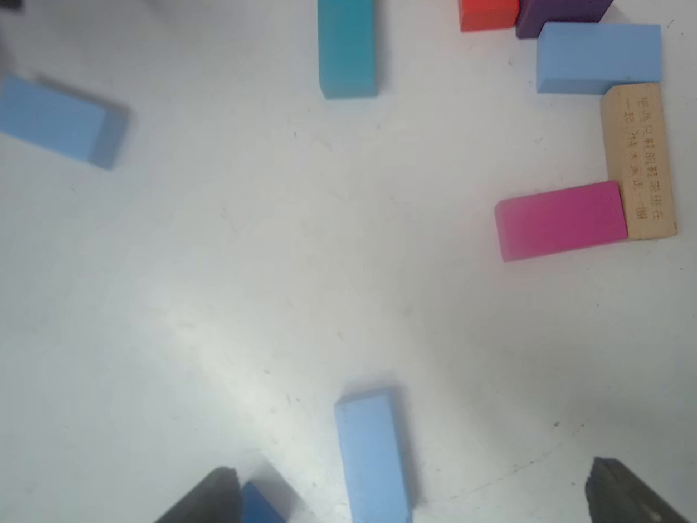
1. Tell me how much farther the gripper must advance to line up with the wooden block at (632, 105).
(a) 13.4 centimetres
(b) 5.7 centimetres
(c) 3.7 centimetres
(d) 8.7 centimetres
(a)
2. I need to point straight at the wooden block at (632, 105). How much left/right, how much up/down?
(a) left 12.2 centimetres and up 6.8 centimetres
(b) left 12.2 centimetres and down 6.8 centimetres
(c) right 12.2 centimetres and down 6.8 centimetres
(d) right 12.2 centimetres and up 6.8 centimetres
(d)
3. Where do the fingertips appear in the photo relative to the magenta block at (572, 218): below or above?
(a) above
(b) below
(b)
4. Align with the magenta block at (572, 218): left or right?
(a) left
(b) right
(b)
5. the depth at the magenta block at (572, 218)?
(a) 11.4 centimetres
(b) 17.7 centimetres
(b)
